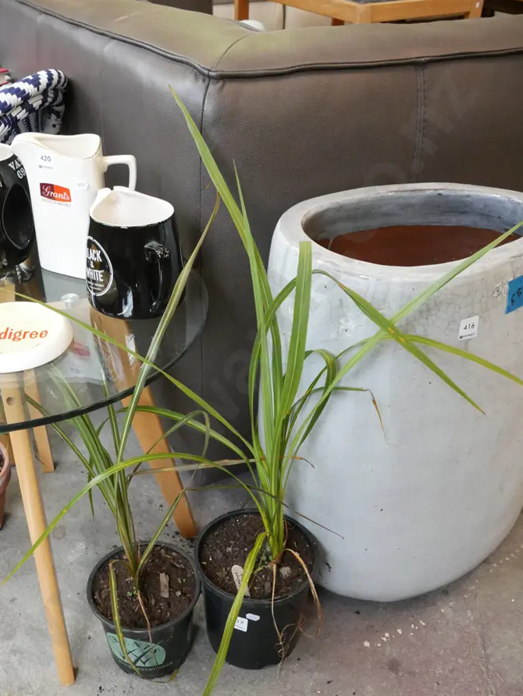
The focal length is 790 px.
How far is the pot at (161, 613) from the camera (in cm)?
119.8
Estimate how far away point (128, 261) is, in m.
0.975
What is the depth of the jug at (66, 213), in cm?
111.6
